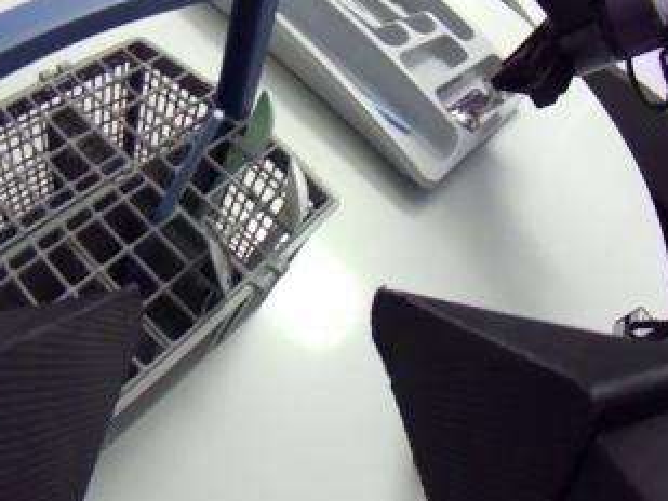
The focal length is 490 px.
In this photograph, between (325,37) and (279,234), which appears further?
(325,37)

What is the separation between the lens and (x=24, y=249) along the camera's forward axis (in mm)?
160

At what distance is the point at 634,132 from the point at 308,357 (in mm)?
1961

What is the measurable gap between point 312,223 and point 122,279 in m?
0.09

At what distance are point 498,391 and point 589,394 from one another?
1.8 centimetres

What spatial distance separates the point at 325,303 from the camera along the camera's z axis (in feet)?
1.13

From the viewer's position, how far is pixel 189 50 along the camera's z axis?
1.369 ft

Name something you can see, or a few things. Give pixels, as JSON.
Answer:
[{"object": "basket", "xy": [18, 214]}]

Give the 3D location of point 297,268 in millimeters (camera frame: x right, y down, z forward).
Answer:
(-26, 13, 348)

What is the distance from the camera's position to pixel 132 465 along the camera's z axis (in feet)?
0.80

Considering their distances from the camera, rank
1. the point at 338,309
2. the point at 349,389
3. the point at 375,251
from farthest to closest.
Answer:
the point at 375,251 > the point at 338,309 > the point at 349,389

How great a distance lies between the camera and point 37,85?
197 mm

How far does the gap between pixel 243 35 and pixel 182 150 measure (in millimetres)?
60

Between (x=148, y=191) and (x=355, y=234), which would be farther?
(x=355, y=234)

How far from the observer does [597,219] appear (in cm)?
53.8

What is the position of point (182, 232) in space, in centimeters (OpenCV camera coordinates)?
(-6.3, -0.7, 19.8)

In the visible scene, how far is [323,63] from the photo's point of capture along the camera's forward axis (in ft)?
1.32

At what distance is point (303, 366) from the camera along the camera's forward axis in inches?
12.38
